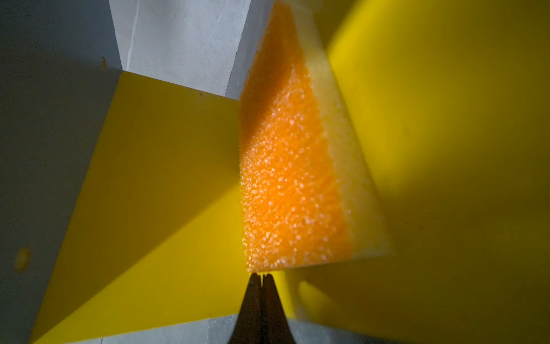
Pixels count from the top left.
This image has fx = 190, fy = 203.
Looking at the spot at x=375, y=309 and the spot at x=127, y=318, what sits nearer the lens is the spot at x=375, y=309.
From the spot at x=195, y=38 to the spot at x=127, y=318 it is 376 mm.
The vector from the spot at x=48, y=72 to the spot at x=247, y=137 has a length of 100 mm.
